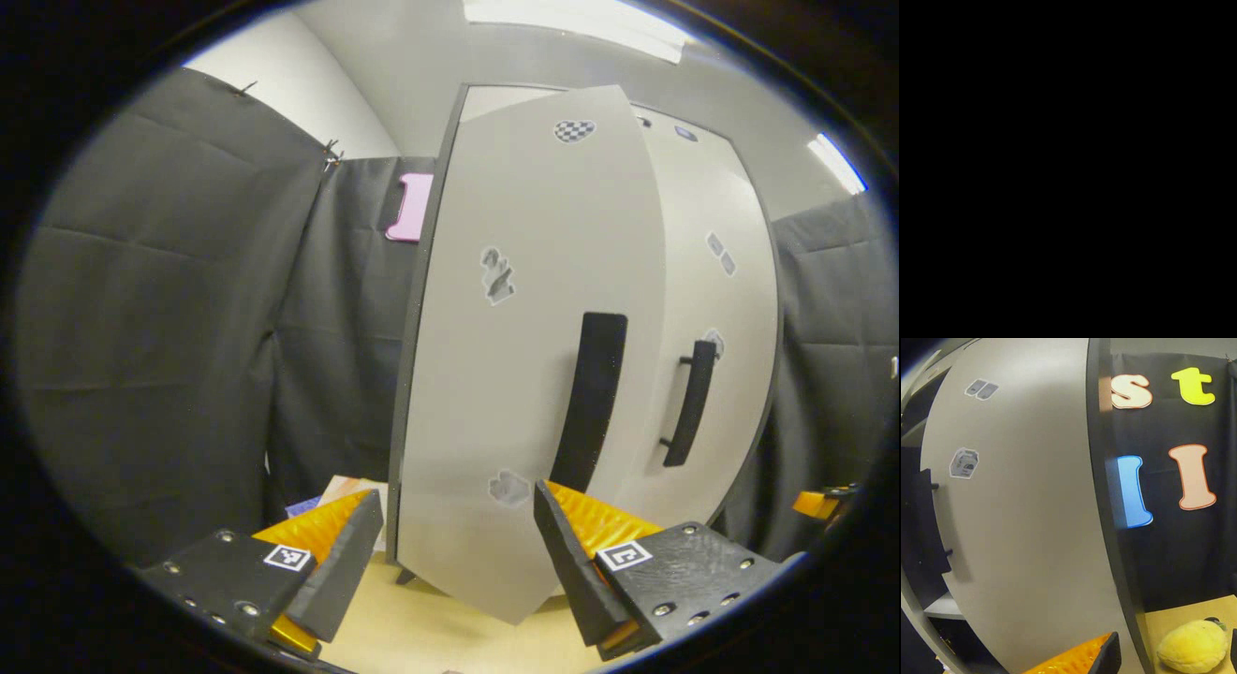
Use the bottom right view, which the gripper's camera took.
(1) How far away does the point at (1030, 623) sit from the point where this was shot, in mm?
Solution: Maybe 288 mm.
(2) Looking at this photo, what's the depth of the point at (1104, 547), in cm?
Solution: The camera is 26.7 cm from the point at (1104, 547).
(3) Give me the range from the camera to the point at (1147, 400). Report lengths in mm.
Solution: I'd estimate 869 mm.
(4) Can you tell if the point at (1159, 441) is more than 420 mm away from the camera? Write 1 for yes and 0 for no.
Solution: 1
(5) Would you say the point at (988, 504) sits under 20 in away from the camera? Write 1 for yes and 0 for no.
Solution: 1
